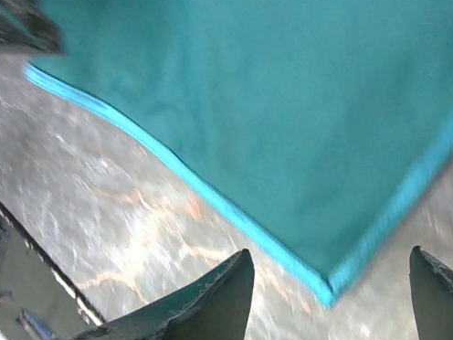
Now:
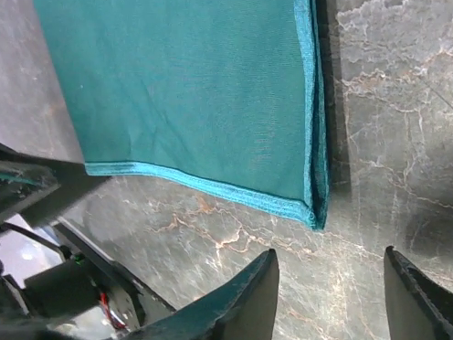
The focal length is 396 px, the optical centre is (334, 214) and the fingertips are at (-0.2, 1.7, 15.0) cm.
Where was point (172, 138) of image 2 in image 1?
[188, 126]
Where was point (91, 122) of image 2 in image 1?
[72, 34]
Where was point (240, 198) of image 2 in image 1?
[244, 228]
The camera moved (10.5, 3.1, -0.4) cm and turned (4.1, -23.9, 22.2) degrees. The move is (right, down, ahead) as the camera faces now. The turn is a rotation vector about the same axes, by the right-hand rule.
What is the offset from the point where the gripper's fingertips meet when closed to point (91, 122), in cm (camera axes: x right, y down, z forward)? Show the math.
Match in image 1: (72, 34)
Lens distortion: small
With the camera's turn undone = (72, 34) rotated by (-4.1, 23.9, -22.2) degrees = (235, 156)
Disparity in x = 235 - 91 = 144 px
Pixels from centre = 235 - 334 = -99 px
Depth = (focal length · move right - pixels from centre · move ahead) / disparity = (396 · 10.5 - (-99) · (-0.4)) / 144 = (4158 - 39.6) / 144 = 4118.4 / 144 = 28.6 cm
Right of the camera ≈ -17.7 cm
Down from the camera ≈ -6.7 cm
From the fingertips = (right, down, depth) - fingertips = (-17.7, -6.7, 28.6) - (-0.2, 1.7, 15.0) = (-17.5, -8.4, 13.6) cm
Is that point where the fingertips would close? no
